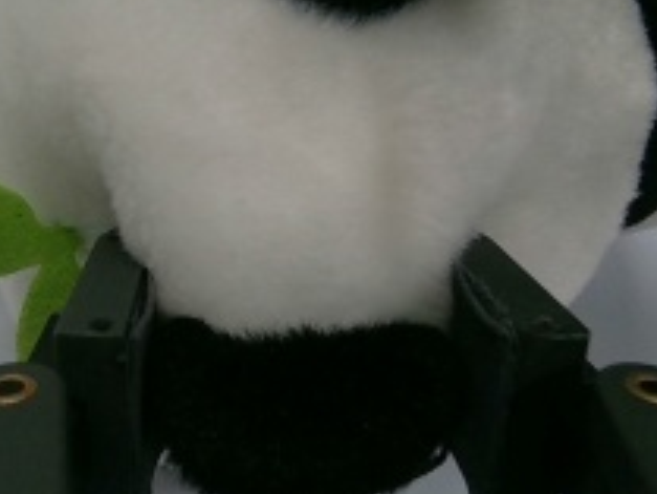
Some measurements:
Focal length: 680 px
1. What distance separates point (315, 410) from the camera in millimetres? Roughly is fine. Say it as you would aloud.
Eighty-five millimetres
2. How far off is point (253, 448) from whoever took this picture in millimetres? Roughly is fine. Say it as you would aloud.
Eighty-one millimetres
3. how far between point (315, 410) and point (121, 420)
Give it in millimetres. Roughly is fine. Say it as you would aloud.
Twenty-five millimetres
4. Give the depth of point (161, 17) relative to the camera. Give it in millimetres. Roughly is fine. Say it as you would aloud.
Ninety-five millimetres
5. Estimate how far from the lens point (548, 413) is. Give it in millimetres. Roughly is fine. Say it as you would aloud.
Seventy-eight millimetres
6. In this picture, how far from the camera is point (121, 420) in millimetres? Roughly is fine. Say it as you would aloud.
Seventy-one millimetres
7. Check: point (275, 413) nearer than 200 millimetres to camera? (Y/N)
Y
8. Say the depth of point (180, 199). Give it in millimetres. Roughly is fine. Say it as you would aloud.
Eighty-two millimetres
